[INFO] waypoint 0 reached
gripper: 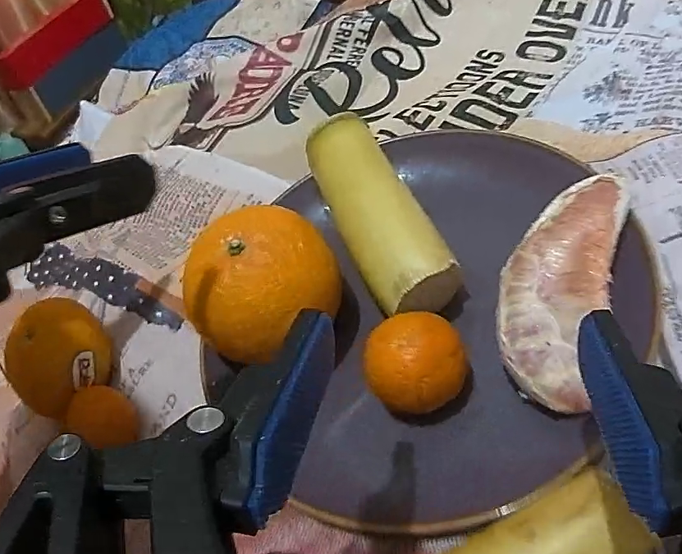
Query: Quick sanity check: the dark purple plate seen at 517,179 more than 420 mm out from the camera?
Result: Nope
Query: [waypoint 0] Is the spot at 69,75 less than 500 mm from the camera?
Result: Nope
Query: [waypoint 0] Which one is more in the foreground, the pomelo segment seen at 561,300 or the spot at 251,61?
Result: The pomelo segment seen at 561,300
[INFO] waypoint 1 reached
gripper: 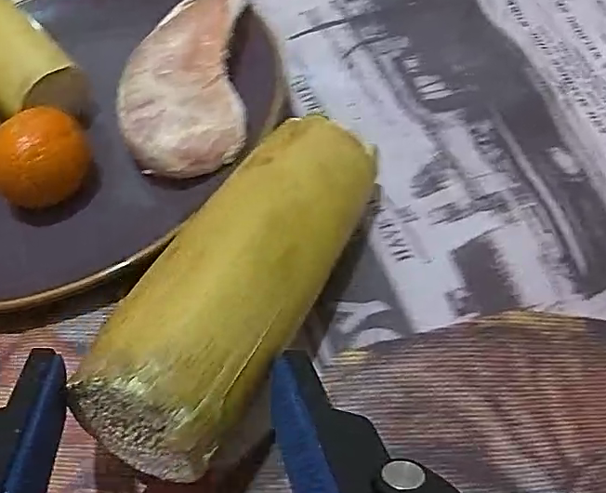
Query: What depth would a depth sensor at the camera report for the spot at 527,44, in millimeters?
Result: Around 238 mm
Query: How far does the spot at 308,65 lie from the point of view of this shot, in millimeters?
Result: Around 226 mm
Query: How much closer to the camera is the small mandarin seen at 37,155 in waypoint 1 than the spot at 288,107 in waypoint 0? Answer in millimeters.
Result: 169 mm
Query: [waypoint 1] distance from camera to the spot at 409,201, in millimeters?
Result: Around 184 mm
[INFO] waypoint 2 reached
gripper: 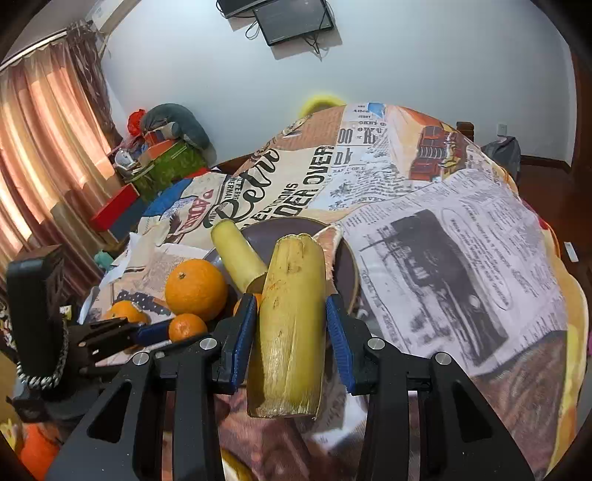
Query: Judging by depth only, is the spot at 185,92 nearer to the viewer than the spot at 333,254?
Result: Nope
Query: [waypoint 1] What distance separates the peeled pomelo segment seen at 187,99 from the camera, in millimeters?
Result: Around 189 mm
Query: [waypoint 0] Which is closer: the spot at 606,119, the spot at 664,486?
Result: The spot at 664,486
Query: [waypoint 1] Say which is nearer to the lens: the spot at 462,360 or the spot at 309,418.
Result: The spot at 309,418
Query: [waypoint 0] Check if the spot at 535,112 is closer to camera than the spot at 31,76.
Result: Yep
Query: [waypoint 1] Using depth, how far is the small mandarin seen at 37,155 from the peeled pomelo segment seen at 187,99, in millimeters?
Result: Around 54 mm
